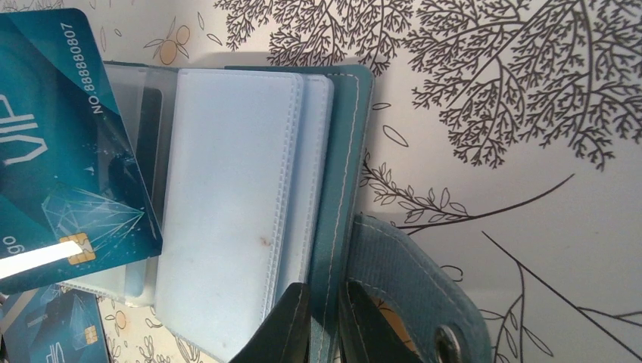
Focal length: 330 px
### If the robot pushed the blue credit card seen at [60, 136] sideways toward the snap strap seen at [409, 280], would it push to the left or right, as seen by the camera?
right

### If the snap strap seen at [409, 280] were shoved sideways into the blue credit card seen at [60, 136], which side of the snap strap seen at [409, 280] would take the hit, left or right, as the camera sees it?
left

